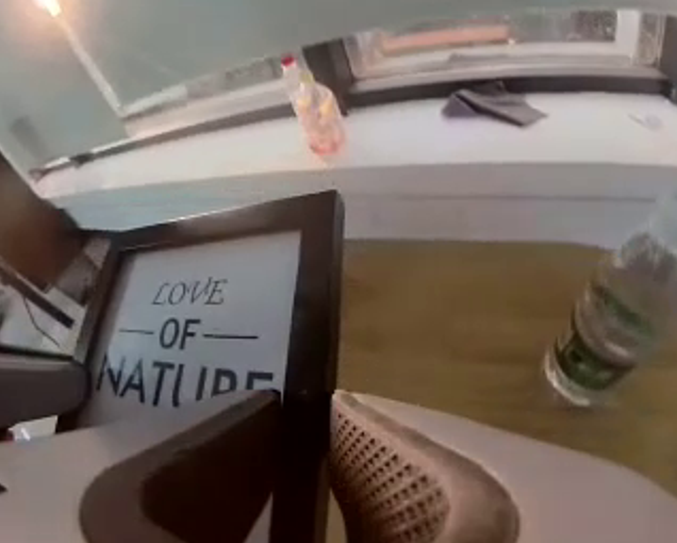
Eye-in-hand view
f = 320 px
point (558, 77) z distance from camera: 71.3 centimetres
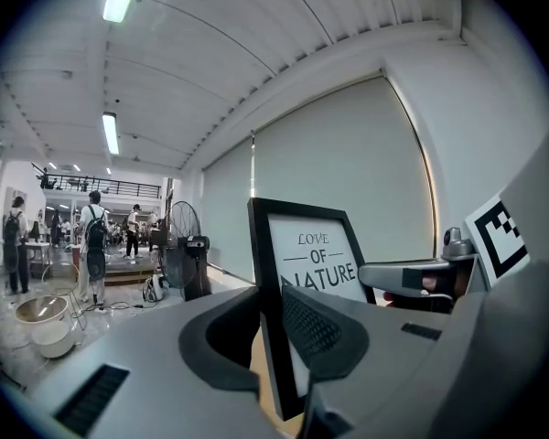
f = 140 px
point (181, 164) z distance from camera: 363.7 centimetres
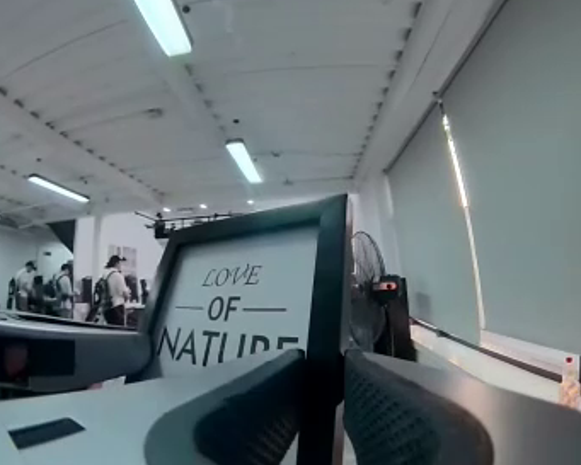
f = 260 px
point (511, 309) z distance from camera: 145.2 centimetres
